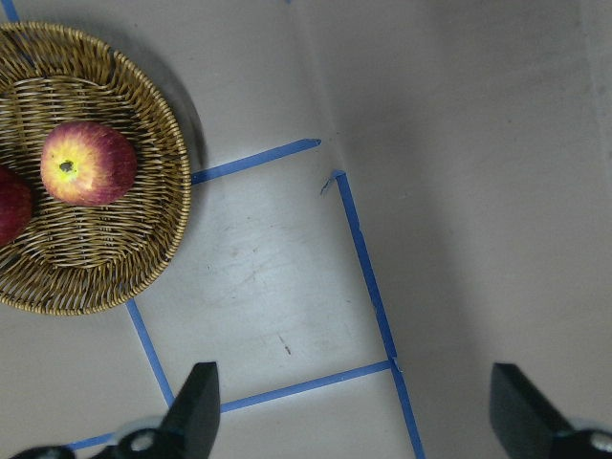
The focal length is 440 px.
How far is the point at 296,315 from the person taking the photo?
43.9 centimetres

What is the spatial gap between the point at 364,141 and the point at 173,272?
0.22 meters

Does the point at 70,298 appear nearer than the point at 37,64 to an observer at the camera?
No

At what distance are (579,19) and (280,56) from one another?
0.852 ft

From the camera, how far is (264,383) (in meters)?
0.46

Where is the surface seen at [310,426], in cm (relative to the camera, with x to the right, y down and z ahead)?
(0.2, 20.4, 46.5)

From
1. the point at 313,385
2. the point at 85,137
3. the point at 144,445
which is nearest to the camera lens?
the point at 144,445

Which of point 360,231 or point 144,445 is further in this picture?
point 360,231

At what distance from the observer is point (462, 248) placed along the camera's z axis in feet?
1.39

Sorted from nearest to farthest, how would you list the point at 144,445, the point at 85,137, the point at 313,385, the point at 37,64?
the point at 144,445
the point at 85,137
the point at 37,64
the point at 313,385

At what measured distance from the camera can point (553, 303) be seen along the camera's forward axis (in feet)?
1.42

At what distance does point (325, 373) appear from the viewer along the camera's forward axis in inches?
17.80

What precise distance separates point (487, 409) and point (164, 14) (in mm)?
489

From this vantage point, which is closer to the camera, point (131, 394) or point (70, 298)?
point (70, 298)

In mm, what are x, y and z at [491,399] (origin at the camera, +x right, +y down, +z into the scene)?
(60, 55, 145)

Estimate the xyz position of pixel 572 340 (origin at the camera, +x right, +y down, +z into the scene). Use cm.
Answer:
(26.3, 10.9, 44.1)

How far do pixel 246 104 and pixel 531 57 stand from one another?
0.25m

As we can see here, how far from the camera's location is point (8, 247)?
415mm

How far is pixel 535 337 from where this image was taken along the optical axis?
44.1 centimetres

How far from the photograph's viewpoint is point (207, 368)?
143 millimetres

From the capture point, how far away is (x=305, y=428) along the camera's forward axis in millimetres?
466

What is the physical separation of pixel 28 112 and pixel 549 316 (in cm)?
52.5

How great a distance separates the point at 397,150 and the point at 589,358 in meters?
0.29
